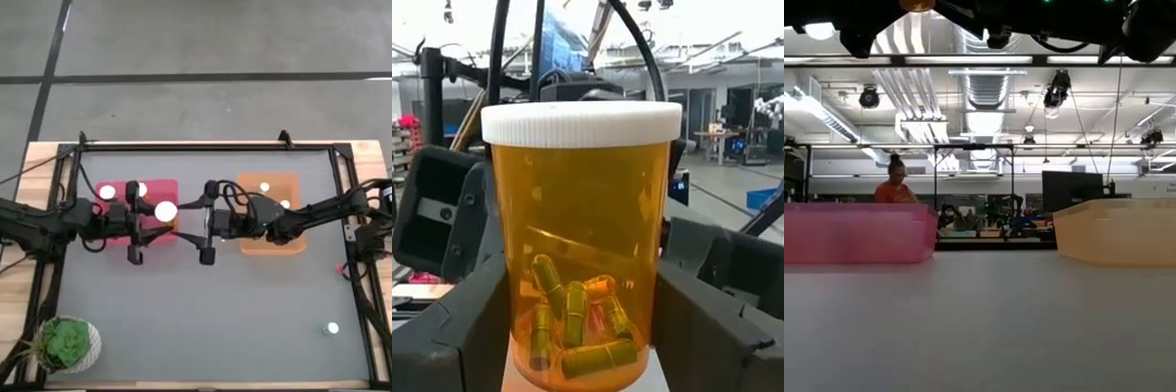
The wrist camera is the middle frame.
Comparing the spot at pixel [778, 91] with the spot at pixel [625, 198], the nearer to the camera is the spot at pixel [625, 198].
Seen from the camera, the spot at pixel [413, 177] lies further off than the spot at pixel [767, 325] by about 0.108 m.
distance from the medicine bottle near [579, 244] to the spot at pixel [611, 169] is roughly 0.017 m
From the look of it, the spot at pixel [464, 380] is 0.059 m from the camera.
The medicine bottle near [579, 244] lies at roughly 0.080 m from the camera.
Along the camera's viewing axis, the spot at pixel [656, 127] is 0.075 m out.
From the look of it, the spot at pixel [611, 169] is 0.074 m from the camera.
